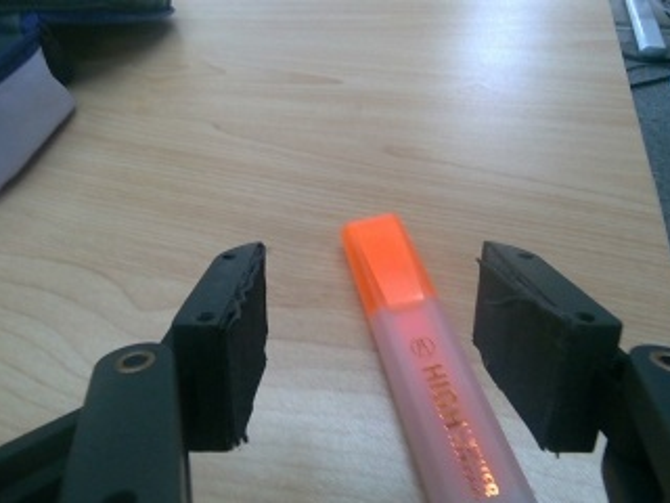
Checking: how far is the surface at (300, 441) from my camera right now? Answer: Estimated at 13.7 centimetres.
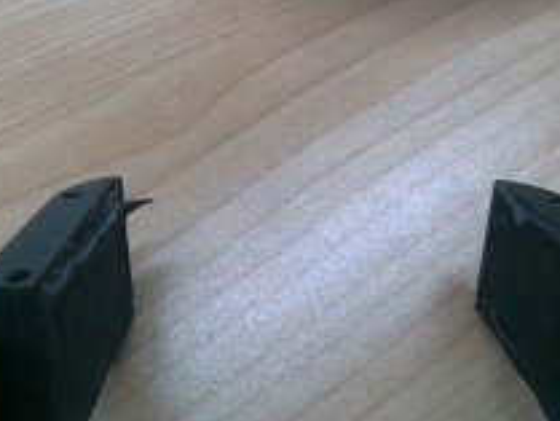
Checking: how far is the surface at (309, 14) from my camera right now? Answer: Estimated at 14.0 centimetres.
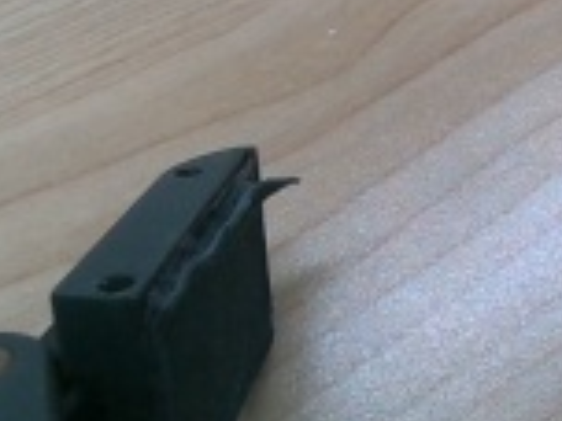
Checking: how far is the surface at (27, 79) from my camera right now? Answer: Estimated at 13.3 centimetres.
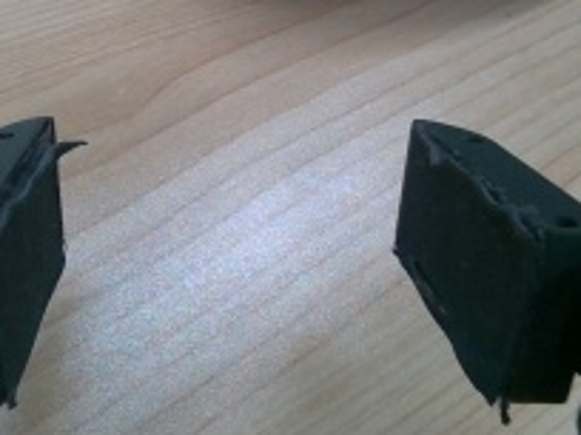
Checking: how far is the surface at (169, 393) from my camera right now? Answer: Estimated at 11.4 centimetres.
